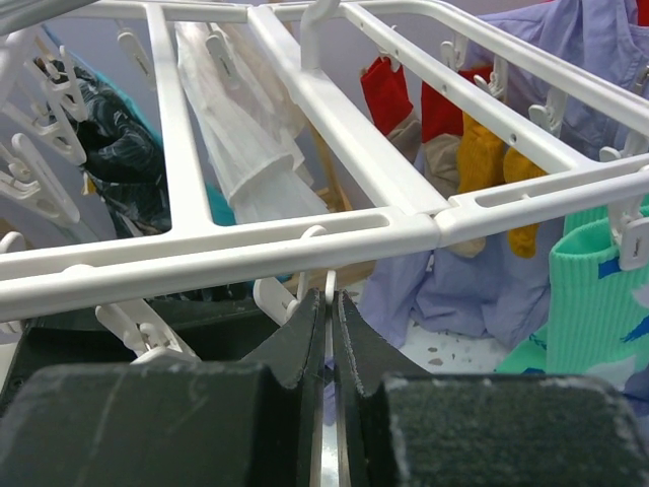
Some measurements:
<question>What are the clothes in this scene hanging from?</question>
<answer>A white plastic drying rack with clips</answer>
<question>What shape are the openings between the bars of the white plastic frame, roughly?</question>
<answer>Four-sided, like rectangles</answer>
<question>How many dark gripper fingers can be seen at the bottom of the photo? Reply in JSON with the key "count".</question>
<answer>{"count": 2}</answer>
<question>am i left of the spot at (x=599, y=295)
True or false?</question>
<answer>true</answer>
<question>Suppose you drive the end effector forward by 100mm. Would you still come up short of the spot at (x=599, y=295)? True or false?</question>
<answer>false</answer>
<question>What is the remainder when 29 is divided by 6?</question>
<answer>Five</answer>
